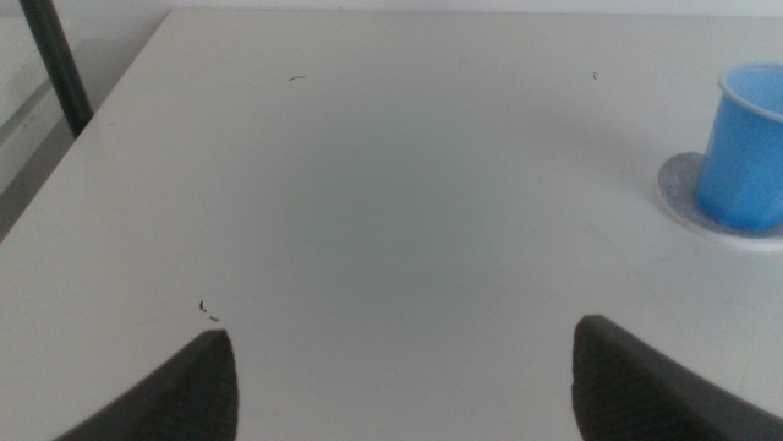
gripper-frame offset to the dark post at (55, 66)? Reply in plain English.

Shift 9.4 inches to the left, 1.0 inches up and 12.1 inches forward.

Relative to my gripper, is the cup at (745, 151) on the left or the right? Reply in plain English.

Easy: right.

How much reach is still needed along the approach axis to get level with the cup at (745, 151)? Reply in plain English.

Looks like 7.5 inches.

